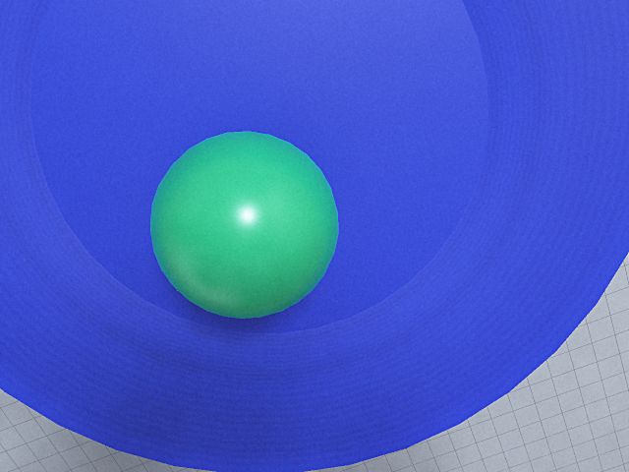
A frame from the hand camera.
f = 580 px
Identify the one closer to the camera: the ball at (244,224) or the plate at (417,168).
ball

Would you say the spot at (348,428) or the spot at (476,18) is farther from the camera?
spot at (348,428)

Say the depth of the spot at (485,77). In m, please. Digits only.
0.177

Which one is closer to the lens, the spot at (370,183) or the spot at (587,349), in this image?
spot at (370,183)

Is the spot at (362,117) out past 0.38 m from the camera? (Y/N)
N

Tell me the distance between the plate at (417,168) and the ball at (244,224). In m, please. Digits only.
0.072

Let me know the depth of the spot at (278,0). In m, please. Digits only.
0.166

